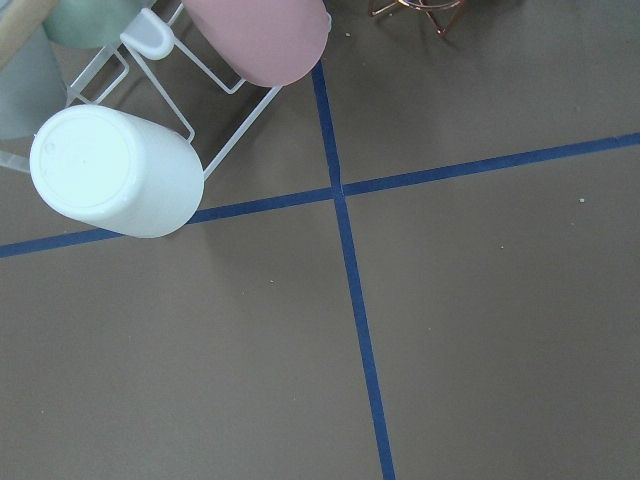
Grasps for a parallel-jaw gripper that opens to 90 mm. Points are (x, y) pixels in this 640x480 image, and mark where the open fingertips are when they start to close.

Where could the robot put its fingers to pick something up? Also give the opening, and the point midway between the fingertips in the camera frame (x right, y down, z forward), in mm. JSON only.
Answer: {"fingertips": [[97, 243], [146, 101]], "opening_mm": 82, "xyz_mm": [-108, -38, 253]}

